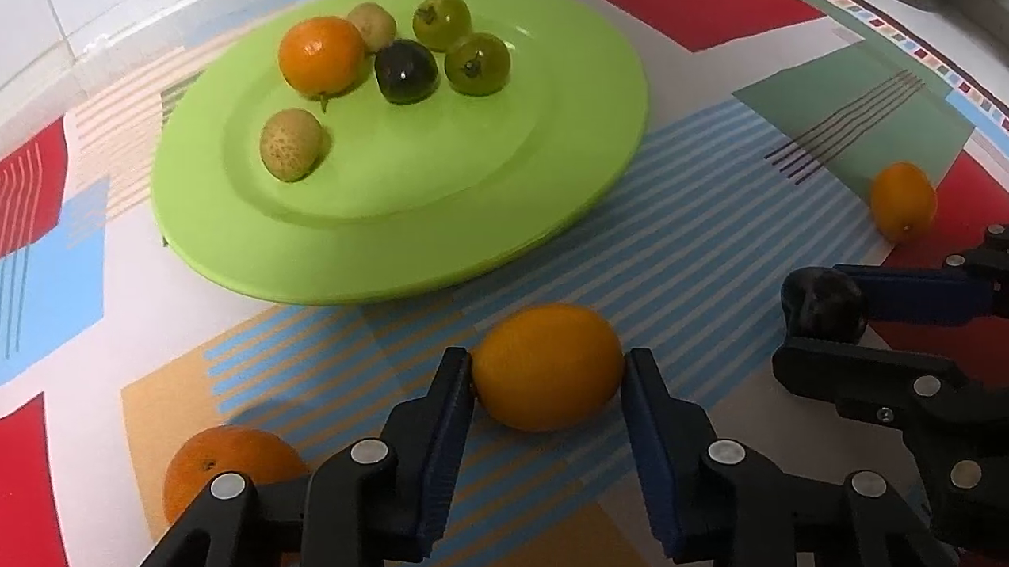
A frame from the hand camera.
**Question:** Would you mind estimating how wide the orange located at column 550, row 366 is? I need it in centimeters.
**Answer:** 3.6

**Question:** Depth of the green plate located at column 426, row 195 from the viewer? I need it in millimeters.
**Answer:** 168

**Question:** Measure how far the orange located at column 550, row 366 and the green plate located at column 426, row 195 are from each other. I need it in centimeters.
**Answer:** 8.7

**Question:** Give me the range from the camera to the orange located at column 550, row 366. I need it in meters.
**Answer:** 0.106

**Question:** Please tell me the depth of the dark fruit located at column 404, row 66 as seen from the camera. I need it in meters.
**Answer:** 0.187

